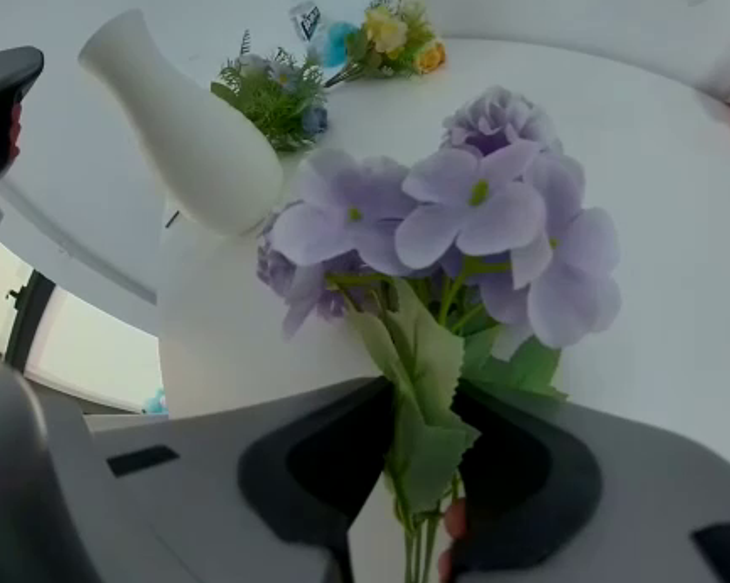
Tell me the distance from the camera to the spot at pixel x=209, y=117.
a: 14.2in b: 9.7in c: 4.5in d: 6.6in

d: 6.6in

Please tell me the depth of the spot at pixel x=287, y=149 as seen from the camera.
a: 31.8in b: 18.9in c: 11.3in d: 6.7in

c: 11.3in

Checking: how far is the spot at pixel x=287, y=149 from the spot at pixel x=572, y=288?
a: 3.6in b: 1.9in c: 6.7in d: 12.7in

d: 12.7in

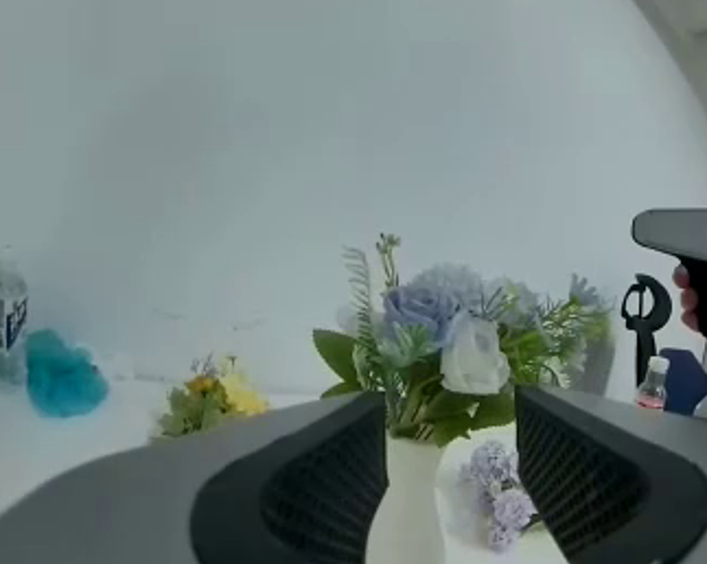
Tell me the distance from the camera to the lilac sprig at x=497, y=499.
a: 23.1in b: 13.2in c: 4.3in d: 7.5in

b: 13.2in

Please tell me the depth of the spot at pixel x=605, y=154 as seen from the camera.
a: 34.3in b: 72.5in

a: 34.3in

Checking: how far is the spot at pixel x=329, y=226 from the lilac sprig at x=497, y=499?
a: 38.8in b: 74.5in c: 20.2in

c: 20.2in

